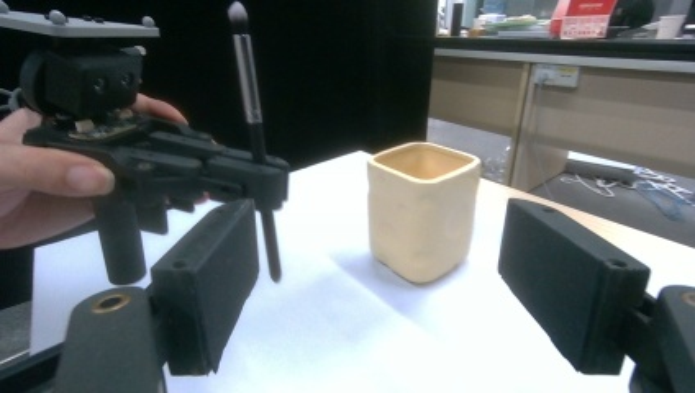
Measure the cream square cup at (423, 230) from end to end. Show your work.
Physical size ≈ 14.0 cm
Opposite edges: (423, 143), (423, 282)
Size in pixels = 282 - 143 = 139 px
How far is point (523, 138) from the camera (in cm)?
164.7
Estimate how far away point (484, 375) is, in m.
0.25
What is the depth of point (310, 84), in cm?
102.7
